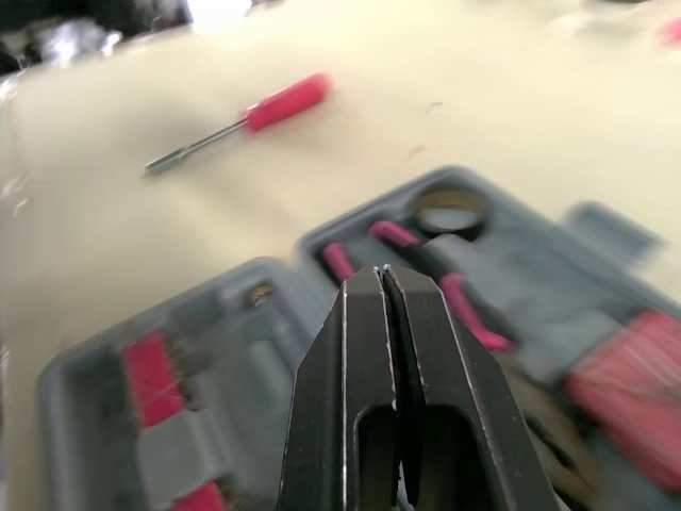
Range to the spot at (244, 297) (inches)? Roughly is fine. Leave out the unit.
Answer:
8
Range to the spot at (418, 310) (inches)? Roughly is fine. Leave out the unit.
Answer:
3
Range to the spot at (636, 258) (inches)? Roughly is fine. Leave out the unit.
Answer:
8
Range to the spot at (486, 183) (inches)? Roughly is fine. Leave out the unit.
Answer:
9
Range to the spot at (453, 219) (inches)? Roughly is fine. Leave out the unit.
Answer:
9
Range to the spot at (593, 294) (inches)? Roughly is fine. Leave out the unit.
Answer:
7
